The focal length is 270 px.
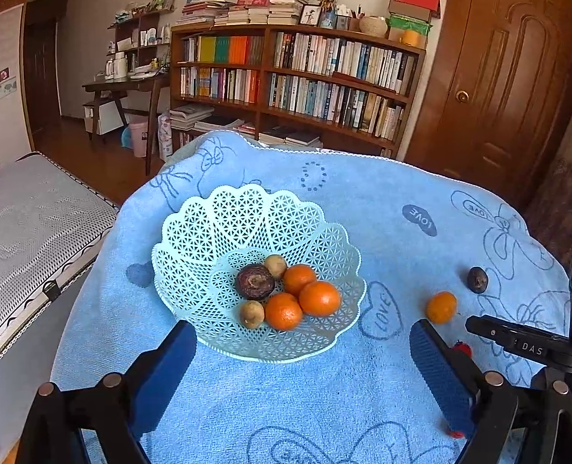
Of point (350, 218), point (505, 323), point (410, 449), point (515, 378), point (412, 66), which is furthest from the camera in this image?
point (412, 66)

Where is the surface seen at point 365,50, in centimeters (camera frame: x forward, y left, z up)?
(108.8, -38.0, 91.6)

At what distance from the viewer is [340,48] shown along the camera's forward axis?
3.744 feet

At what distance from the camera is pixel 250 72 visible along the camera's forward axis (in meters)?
1.444

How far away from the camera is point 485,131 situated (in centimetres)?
111.3

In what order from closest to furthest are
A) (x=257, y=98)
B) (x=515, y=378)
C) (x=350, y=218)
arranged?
(x=515, y=378) → (x=350, y=218) → (x=257, y=98)

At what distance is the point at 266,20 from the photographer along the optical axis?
1146 mm

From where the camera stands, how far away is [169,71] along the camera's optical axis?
5.500 feet

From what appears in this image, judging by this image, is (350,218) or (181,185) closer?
(181,185)

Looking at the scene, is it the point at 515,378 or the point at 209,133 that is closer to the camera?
the point at 515,378

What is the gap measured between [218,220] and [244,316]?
12.7 centimetres

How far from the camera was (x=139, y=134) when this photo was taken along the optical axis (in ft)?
6.777

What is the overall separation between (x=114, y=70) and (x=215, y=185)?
2392 millimetres

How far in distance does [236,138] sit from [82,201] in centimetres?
96.0

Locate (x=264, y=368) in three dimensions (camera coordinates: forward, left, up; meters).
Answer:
(0.233, 0.022, -0.129)

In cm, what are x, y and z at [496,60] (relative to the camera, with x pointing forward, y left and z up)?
(86.7, -106.3, 92.4)

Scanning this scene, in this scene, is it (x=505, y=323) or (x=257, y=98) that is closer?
(x=505, y=323)

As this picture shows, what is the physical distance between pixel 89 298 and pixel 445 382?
303mm

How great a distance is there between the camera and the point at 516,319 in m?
0.293

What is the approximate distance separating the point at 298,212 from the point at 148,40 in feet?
7.796

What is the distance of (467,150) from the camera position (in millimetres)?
1222

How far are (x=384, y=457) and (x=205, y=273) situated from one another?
268 millimetres

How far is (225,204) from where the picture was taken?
12.88 inches
